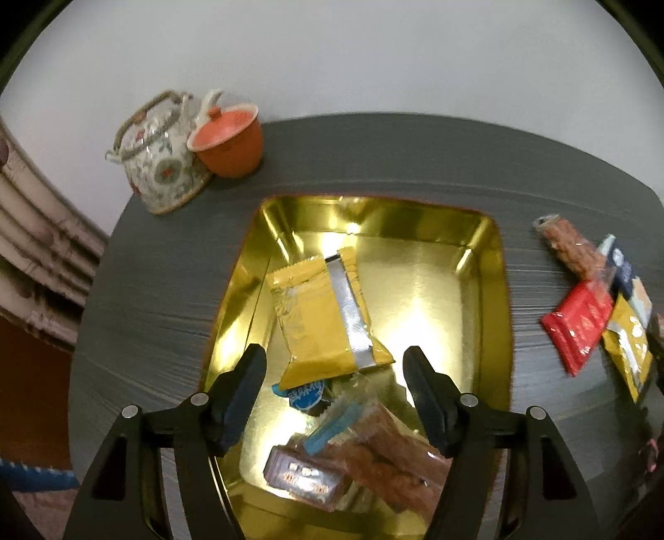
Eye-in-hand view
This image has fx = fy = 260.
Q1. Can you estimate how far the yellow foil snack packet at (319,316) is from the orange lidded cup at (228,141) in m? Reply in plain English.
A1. About 0.191 metres, straight-line.

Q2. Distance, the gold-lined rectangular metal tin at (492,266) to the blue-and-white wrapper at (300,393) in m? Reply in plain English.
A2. Just about 0.150 metres.

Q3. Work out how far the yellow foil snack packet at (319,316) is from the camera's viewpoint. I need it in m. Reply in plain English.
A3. Around 0.162 metres.

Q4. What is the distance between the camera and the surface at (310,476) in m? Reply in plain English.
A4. Its depth is about 0.118 metres.

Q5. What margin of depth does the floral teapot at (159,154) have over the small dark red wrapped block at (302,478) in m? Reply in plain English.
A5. My estimate is 0.092 metres.

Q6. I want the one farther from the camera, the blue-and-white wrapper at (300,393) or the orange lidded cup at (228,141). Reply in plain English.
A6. The orange lidded cup.

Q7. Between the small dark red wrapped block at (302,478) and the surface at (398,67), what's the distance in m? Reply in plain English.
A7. Just about 0.413 metres.

